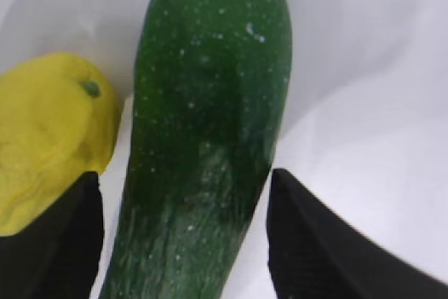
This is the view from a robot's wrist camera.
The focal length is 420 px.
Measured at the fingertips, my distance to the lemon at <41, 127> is 0.04 m.
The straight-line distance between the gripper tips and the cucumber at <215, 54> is 0.05 m.
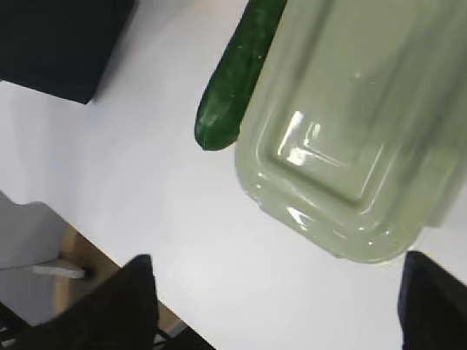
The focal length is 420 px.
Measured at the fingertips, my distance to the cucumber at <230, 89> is 0.15 m.
